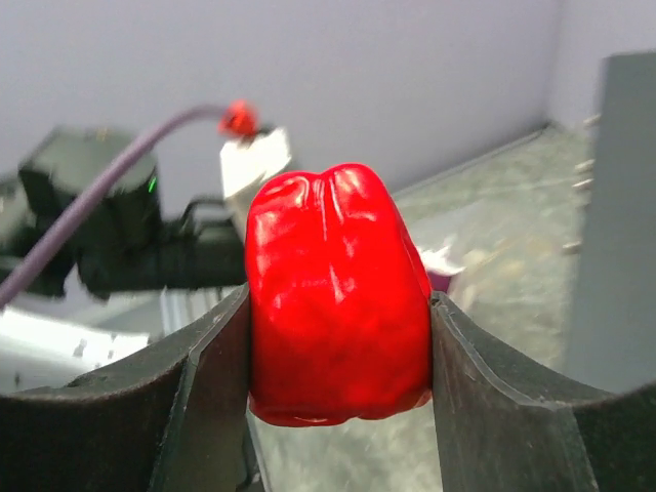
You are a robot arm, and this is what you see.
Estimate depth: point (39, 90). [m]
0.551 m
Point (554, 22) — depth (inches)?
28.7 in
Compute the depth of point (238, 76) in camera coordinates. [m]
0.617 m
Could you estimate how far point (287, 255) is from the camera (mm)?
127 mm
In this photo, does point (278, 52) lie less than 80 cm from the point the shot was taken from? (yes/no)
yes
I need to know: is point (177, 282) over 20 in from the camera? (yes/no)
no
